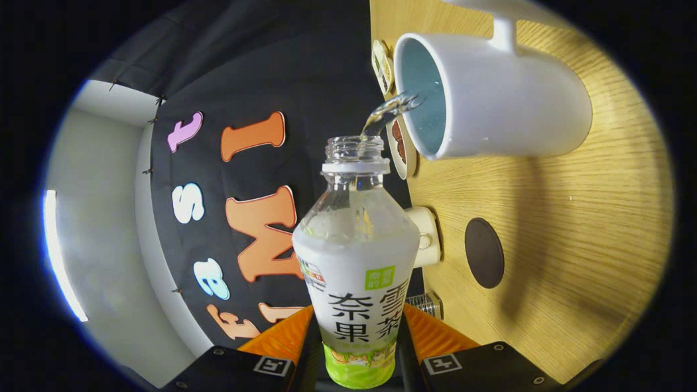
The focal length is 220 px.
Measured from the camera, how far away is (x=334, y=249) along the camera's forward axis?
0.260ft

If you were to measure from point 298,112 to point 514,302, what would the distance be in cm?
81.4

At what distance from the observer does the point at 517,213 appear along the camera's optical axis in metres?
0.153

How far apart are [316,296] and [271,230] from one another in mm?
665

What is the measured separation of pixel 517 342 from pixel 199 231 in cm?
106.2

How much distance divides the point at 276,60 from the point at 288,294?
1.112 m

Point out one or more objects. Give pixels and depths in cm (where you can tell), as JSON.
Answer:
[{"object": "bottle", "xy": [357, 260], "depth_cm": 7.8}, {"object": "thin stream", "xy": [386, 112]}, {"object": "white cup", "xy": [492, 100], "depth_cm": 5.9}, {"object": "dark round coaster", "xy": [484, 252], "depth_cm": 22.1}]

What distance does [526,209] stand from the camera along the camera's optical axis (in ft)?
0.458

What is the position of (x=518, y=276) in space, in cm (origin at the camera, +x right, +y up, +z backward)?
(17.0, -8.8, -15.2)

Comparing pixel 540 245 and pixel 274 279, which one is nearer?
pixel 540 245

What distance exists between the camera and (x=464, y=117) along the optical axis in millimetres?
65

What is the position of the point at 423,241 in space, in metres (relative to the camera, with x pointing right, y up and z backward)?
(0.135, -0.093, -0.366)

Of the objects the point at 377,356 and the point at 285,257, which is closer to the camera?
the point at 377,356

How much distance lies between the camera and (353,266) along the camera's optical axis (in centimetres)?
7.8

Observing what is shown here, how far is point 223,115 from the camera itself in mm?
768

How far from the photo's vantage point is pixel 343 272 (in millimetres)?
80

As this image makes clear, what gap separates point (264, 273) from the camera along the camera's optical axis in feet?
2.328

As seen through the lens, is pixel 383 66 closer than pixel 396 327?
No
